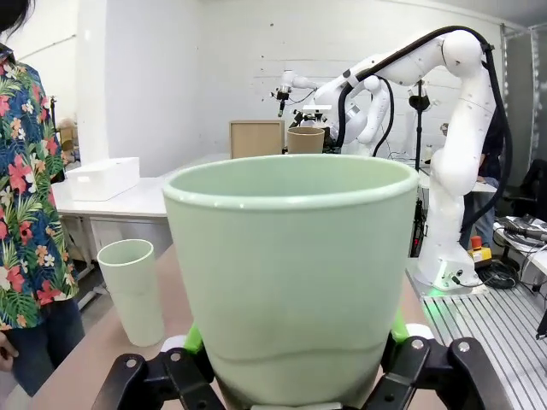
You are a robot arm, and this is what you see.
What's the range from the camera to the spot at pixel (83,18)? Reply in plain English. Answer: Close to 59.2in.
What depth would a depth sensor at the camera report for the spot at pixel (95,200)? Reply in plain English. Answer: Approximately 51.3in.
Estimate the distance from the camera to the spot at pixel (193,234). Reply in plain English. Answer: It's 2.8in away.
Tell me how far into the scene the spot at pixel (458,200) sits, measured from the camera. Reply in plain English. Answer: About 29.5in.
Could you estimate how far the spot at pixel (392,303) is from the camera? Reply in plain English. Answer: Looks like 3.3in.
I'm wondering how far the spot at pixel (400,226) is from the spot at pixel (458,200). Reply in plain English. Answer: Around 32.6in.
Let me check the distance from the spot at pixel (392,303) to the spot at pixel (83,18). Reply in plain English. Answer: I'd say 92.4in.
